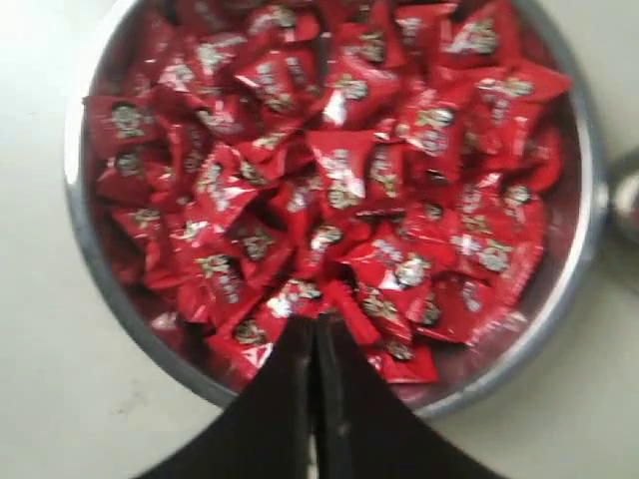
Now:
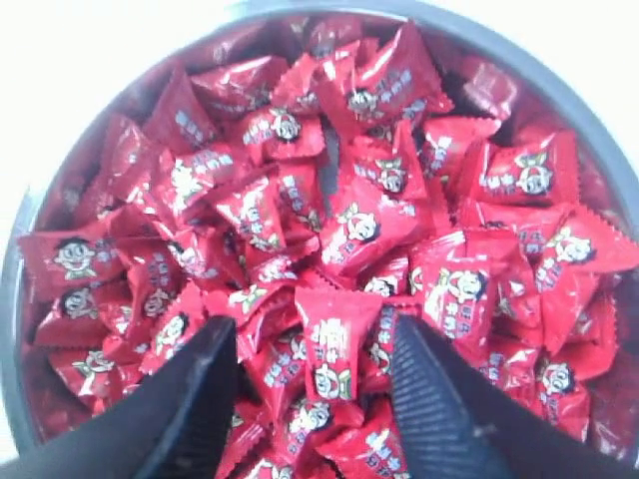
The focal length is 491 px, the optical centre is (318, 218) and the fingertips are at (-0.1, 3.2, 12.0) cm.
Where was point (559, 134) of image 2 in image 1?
[500, 2]
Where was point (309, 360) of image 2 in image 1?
[323, 187]
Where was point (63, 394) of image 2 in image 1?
[122, 239]
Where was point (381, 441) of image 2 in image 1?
[385, 242]
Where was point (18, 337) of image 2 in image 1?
[84, 183]
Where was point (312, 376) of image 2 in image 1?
[326, 196]
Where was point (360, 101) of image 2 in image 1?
out of view
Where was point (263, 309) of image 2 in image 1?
[283, 146]
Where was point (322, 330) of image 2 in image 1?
[331, 158]
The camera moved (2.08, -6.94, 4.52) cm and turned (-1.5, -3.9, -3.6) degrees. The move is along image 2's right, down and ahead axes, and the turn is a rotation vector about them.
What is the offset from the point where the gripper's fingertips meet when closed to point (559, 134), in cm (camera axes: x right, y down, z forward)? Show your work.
In image 1: (500, 2)
Lens distortion: small
With the camera's turn undone = (500, 2) rotated by (1.5, 3.9, 3.6) degrees = (556, -7)
Parallax in y = -7 − 134 = -141 px
Pixels from centre = -7 − 218 = -225 px
Depth = (focal length × move down − pixels from centre × move ahead) ÷ parallax = (491 × (-6.94) − (-225) × 4.52) ÷ (-141) = (-3407.54 − (-1017)) ÷ (-141) = -2390.54 ÷ (-141) = 17.0 cm
Right of the camera = (x − centre x) × depth ÷ focal length = (559 − 318) × 17.0 ÷ 491 = 8.3 cm
Down from the camera = (y − centre y) × depth ÷ focal length = (134 − 218) × 17.0 ÷ 491 = -2.9 cm
Offset = (right, down, depth) − fingertips = (8.3, -2.9, 17.0) − (-0.1, 3.2, 12.0) = (8.4, -6.1, 5.0) cm
Between the fingers? no
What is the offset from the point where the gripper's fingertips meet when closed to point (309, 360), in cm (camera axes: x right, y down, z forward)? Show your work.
In image 1: (323, 187)
Lens distortion: small
With the camera's turn undone = (323, 187) rotated by (1.5, 3.9, 3.6) degrees = (359, 175)
Parallax in y = 175 − 360 = -185 px
Pixels from centre = 175 − 218 = -43 px
Depth = (focal length × move down − pixels from centre × move ahead) ÷ parallax = (491 × (-6.94) − (-43) × 4.52) ÷ (-185) = (-3407.54 − (-194.36)) ÷ (-185) = -3213.18 ÷ (-185) = 17.4 cm
Right of the camera = (x − centre x) × depth ÷ focal length = (309 − 318) × 17.4 ÷ 491 = -0.3 cm
Down from the camera = (y − centre y) × depth ÷ focal length = (360 − 218) × 17.4 ÷ 491 = 5.0 cm
Offset = (right, down, depth) − fingertips = (-0.3, 5.0, 17.4) − (-0.1, 3.2, 12.0) = (-0.2, 1.8, 5.4) cm
Between the fingers? no
